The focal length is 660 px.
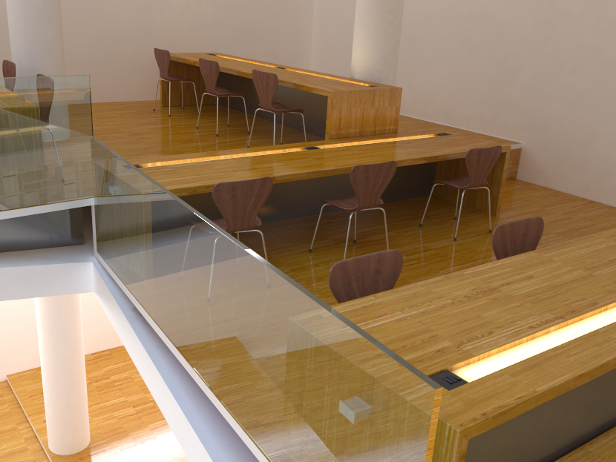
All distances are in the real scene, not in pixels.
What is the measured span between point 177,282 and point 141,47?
5.55m

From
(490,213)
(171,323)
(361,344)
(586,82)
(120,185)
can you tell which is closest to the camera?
(361,344)

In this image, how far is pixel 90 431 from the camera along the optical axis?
7135 millimetres

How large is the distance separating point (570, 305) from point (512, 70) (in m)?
4.79

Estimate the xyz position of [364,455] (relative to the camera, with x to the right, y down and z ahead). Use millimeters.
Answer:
(163, 657, 1915)

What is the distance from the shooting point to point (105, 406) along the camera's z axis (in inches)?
299

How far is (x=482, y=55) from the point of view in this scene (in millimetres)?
7049

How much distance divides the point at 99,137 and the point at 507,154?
140 inches

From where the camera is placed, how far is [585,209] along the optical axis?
236 inches

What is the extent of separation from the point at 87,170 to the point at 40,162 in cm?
30

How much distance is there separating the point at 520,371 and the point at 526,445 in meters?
0.22

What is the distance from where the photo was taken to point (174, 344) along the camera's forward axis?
3235 mm

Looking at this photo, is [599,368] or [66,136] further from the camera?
[66,136]

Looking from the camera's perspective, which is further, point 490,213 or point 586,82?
point 586,82

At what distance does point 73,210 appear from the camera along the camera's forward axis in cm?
442

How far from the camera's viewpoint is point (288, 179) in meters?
4.17

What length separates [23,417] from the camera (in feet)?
24.3

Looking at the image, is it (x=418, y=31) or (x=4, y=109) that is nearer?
(x=4, y=109)

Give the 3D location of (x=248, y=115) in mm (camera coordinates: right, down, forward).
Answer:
(-681, -1316, 7496)

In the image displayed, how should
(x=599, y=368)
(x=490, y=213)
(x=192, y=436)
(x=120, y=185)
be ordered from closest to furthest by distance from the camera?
(x=599, y=368)
(x=192, y=436)
(x=120, y=185)
(x=490, y=213)

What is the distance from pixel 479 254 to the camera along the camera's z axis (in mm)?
4729

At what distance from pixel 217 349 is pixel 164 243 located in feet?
2.22

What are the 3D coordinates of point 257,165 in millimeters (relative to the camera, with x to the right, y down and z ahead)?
(-335, -429, 4325)
